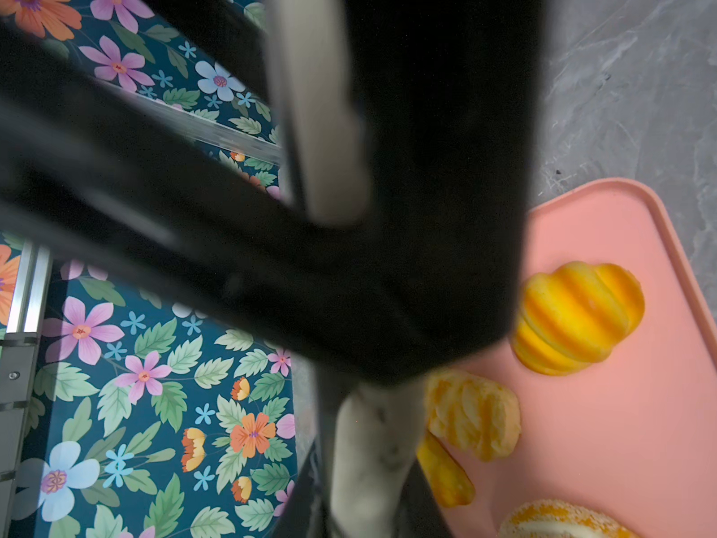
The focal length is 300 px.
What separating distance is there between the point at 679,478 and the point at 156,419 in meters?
0.63

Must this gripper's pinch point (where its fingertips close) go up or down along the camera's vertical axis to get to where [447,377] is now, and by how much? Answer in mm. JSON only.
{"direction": "down", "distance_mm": 44}

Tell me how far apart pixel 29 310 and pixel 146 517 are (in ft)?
1.08

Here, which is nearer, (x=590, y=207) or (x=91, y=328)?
(x=590, y=207)

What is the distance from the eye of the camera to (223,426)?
21.53 inches

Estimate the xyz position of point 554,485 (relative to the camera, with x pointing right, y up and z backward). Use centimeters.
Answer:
(15.5, -15.9, -23.2)

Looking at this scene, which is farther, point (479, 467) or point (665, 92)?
point (479, 467)

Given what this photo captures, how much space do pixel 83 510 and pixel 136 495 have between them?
2.39 inches

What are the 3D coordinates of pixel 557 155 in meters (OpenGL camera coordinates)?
(0.169, 0.090, -0.252)

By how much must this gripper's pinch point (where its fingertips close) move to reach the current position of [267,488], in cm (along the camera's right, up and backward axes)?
(-16.9, -32.8, -46.3)

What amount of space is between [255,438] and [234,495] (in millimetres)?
87

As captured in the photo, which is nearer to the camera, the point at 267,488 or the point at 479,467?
the point at 479,467

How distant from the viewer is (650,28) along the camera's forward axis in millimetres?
211

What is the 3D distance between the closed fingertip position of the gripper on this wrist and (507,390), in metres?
0.21

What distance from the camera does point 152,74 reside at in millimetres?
569

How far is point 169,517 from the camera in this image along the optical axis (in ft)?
1.54

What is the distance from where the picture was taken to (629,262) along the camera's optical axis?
0.679 ft

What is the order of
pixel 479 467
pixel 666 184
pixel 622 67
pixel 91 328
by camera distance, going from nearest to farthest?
1. pixel 666 184
2. pixel 622 67
3. pixel 479 467
4. pixel 91 328

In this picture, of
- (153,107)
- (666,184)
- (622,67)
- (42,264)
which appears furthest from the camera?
(153,107)

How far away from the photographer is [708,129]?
185 mm

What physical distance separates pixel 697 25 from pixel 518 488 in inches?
13.32

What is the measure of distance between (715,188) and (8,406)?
72.2 centimetres

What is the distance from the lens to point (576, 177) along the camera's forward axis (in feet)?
0.79

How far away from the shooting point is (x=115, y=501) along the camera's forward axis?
442 mm

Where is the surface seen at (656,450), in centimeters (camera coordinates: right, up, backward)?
(19.2, -10.9, -18.9)

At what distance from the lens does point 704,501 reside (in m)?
0.17

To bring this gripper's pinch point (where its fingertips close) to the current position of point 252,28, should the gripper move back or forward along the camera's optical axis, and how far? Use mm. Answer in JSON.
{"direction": "back", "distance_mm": 27}
